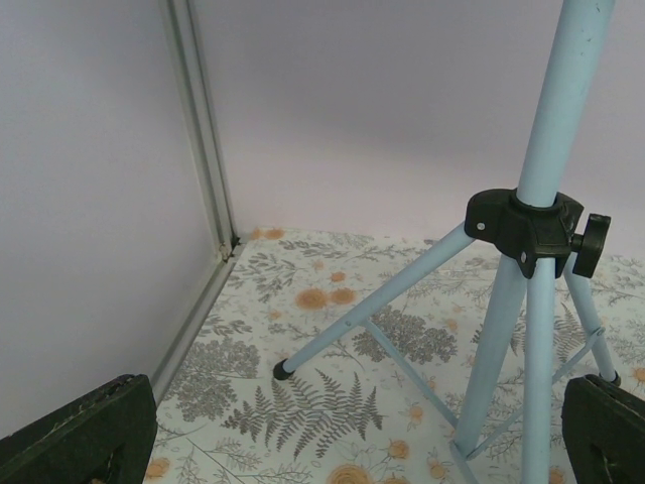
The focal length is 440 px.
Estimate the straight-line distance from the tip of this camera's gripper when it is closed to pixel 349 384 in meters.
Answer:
0.38

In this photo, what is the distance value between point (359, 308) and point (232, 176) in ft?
1.28

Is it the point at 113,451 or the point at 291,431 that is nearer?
the point at 113,451

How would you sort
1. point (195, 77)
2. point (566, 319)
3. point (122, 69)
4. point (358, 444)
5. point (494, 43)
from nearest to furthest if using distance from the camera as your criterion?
point (358, 444)
point (122, 69)
point (494, 43)
point (566, 319)
point (195, 77)

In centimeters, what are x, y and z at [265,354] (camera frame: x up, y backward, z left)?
(-12.7, -49.9, 6.3)

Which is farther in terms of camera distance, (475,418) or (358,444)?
(358,444)

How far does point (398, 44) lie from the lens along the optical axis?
507mm

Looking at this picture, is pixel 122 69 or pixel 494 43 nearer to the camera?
pixel 122 69

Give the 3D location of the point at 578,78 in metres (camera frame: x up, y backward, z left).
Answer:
(0.070, -0.178, -0.110)

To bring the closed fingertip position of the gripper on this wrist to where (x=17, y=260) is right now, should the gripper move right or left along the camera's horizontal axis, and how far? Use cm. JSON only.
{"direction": "left", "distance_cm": 24.1}

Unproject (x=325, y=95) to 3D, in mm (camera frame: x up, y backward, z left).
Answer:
(188, -560, -4)

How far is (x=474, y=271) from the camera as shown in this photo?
1.951 feet

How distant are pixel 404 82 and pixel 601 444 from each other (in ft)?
1.69

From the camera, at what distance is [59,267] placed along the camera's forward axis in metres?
0.39

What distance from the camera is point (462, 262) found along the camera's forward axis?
61.2 cm

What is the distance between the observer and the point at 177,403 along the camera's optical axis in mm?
453

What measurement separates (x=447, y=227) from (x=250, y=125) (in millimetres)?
320

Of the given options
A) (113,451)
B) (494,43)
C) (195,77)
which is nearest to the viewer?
(113,451)

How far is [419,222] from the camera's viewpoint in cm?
64.7

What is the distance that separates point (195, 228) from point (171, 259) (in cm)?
7.2

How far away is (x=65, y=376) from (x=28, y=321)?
0.07 m

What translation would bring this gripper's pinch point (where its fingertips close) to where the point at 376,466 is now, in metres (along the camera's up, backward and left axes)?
(-0.168, -0.295, -0.041)

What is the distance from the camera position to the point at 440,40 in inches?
19.51

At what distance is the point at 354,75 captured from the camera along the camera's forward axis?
0.54 m

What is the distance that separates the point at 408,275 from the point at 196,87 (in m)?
0.41

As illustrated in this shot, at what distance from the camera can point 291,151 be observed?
0.62m

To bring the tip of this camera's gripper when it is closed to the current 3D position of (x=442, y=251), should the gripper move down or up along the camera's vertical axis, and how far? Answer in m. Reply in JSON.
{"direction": "up", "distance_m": 0.028}
